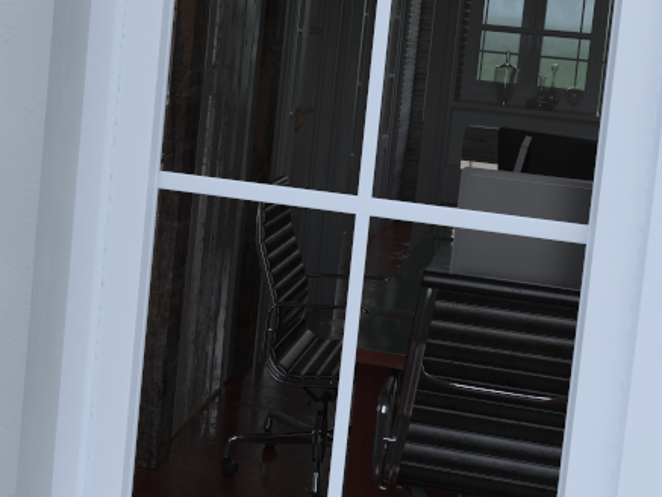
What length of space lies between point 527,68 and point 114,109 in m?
5.99

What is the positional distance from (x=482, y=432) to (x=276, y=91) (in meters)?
2.67

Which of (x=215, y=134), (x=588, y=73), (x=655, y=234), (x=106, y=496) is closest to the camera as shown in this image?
(x=655, y=234)

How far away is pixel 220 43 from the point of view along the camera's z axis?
5.00 m

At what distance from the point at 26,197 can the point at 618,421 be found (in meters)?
0.84

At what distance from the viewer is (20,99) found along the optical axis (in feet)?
6.09

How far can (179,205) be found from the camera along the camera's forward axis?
457 cm

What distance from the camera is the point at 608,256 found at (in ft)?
5.35

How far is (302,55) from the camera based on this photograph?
6.57m

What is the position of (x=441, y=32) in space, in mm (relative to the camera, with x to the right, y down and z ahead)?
(586, -1147, 7170)

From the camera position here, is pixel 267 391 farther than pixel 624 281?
Yes

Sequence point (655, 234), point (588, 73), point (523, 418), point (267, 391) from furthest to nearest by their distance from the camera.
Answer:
point (588, 73) → point (267, 391) → point (523, 418) → point (655, 234)

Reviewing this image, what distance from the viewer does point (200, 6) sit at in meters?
4.50

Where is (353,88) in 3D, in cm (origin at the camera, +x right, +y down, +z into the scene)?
(12, -87, 730)

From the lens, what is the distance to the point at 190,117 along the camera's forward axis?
179 inches

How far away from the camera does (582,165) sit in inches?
216

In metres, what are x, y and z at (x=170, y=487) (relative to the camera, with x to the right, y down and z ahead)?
(-0.54, 0.80, 4.58)

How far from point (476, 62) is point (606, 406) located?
5.98 meters

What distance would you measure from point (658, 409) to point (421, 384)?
1.89 metres

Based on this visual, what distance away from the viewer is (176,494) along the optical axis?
4523 mm

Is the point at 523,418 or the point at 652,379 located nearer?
the point at 652,379

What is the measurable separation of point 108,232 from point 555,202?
2422 mm

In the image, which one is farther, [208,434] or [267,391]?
[267,391]
